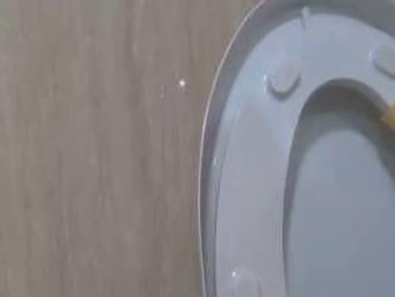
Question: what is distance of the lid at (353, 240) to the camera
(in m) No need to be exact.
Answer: Roughly 0.59 m.

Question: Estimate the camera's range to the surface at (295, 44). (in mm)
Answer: Roughly 601 mm.

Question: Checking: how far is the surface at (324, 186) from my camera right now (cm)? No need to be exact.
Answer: Depth: 60 cm.

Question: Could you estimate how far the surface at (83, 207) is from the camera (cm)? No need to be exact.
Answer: Approximately 81 cm.

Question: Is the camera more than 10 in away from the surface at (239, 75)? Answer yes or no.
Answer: Yes.

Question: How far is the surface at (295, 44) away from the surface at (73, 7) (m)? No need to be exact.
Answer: Straight line: 0.44 m.

